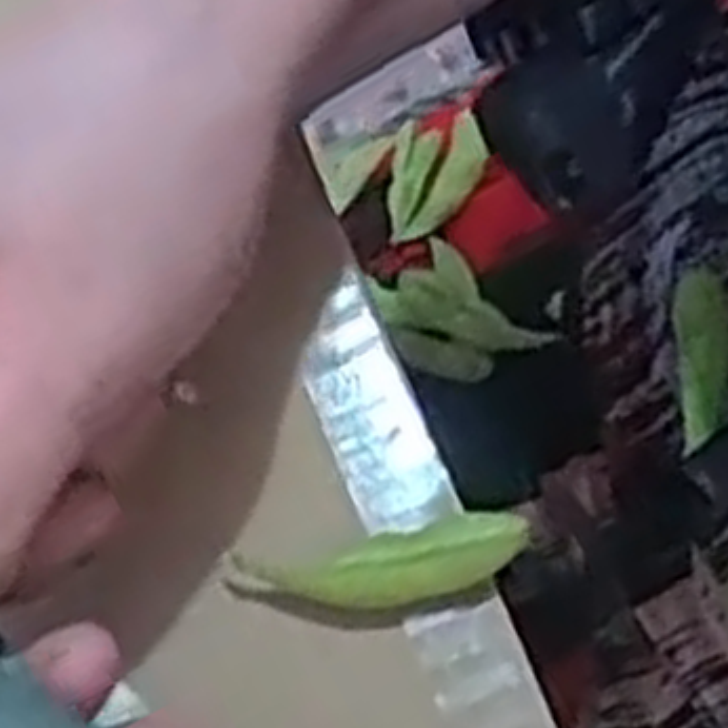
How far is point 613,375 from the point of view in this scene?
0.521 metres

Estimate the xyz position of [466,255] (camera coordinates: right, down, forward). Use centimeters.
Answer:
(3.3, -3.4, 54.6)

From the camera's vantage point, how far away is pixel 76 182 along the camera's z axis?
24.3cm

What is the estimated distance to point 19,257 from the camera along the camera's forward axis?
0.789ft

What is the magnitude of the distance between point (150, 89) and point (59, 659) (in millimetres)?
86

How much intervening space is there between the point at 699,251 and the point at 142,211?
0.232m

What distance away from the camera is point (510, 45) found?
339 millimetres

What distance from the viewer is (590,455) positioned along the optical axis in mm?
544

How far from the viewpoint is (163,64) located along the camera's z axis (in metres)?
0.252

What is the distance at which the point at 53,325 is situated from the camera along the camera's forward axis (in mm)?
240

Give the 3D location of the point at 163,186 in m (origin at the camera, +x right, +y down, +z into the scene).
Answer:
(-0.029, -0.026, 0.249)

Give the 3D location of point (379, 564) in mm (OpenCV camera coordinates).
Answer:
(3, 36, 295)

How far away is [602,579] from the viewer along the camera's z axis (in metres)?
0.564

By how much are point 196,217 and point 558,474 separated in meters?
0.319

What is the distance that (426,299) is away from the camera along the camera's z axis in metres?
0.530
